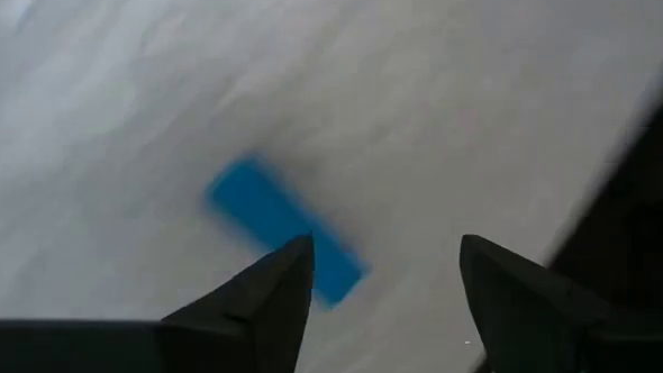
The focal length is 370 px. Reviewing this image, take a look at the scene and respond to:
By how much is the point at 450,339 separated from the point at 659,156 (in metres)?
0.194

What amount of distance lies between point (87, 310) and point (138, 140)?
7.0 cm

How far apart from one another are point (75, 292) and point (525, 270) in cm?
15.5

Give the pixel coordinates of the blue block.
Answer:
(283, 229)

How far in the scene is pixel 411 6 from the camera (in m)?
0.167

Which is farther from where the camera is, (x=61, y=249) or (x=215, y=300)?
(x=61, y=249)

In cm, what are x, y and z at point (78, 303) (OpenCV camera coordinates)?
(-9.7, 4.5, 14.1)

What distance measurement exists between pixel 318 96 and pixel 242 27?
41 mm

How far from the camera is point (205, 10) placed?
13.5 centimetres

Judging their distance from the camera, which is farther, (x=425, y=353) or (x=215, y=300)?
(x=425, y=353)

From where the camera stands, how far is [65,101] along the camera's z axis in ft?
0.411

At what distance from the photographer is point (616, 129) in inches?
9.74

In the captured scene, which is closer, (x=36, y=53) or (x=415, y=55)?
(x=36, y=53)

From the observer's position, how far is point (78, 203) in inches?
5.26

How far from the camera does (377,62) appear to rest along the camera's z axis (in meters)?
0.167

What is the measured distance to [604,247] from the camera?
26.4 cm

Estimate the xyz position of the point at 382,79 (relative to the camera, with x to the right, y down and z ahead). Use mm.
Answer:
(24, -50, 170)

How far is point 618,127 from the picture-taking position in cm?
24.7
